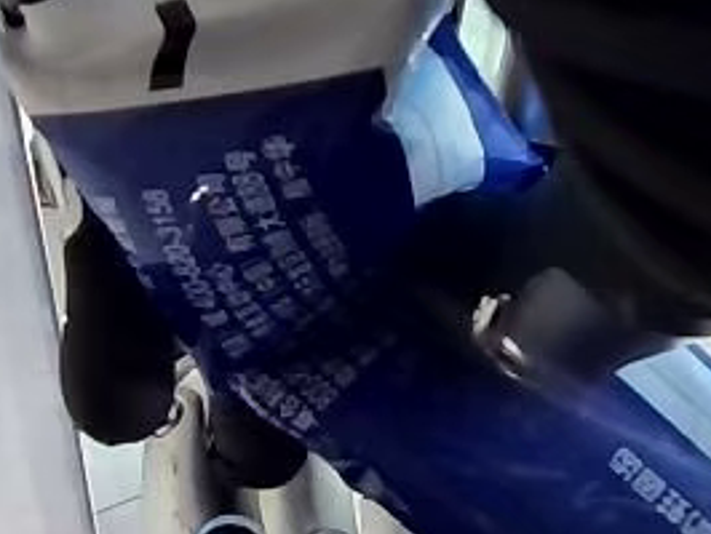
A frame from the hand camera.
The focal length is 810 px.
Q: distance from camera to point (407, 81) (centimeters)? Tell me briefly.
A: Depth: 7.6 centimeters.
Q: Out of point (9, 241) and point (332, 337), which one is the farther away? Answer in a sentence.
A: Point (9, 241) is further.
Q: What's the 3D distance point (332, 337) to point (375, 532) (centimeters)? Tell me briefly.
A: Estimated: 5.4 centimeters.
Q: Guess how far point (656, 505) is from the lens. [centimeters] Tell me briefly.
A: 9.9 centimeters from the camera.
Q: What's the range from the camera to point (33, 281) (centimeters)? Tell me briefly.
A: Somewhere near 57.2 centimeters.
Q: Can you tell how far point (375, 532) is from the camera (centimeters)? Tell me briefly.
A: About 13.2 centimeters from the camera.
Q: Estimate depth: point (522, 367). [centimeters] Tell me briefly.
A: 9.1 centimeters from the camera.
